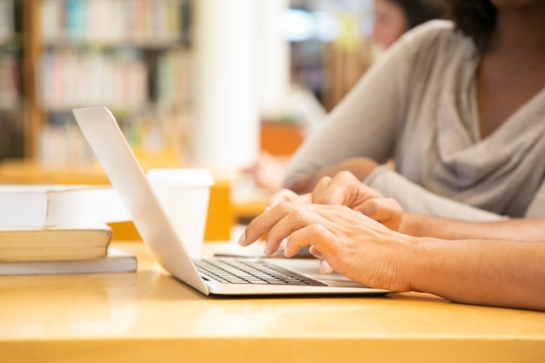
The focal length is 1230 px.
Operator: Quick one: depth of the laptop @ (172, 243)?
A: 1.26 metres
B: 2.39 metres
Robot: A
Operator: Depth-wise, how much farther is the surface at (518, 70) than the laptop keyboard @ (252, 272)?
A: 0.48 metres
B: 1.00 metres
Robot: A
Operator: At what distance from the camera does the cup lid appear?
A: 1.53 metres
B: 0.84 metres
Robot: A
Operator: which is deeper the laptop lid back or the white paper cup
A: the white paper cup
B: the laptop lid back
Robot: A
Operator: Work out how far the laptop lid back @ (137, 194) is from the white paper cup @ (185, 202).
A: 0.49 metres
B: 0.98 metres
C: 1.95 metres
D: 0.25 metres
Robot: D
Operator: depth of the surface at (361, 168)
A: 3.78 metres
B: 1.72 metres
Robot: B
